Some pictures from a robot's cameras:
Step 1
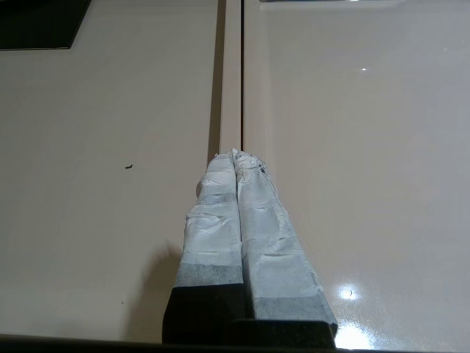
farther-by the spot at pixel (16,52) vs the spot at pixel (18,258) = 4 inches
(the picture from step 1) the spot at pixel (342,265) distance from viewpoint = 8 inches
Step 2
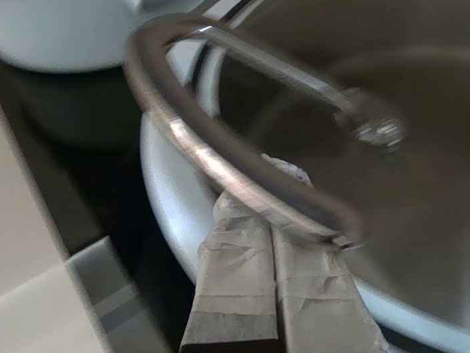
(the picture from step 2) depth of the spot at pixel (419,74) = 13 inches
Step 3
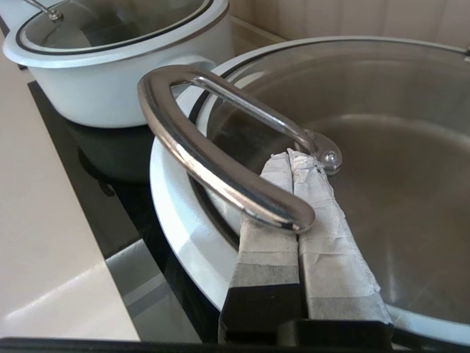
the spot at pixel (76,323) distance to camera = 11 inches
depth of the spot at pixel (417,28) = 14 inches
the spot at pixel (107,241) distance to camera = 14 inches
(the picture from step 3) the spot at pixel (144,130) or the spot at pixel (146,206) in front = The spot at pixel (146,206)
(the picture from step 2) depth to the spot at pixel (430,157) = 12 inches
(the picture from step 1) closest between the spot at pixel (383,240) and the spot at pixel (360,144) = The spot at pixel (383,240)
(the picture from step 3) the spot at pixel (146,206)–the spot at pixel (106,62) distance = 7 inches
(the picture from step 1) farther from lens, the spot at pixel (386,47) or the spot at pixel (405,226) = The spot at pixel (386,47)
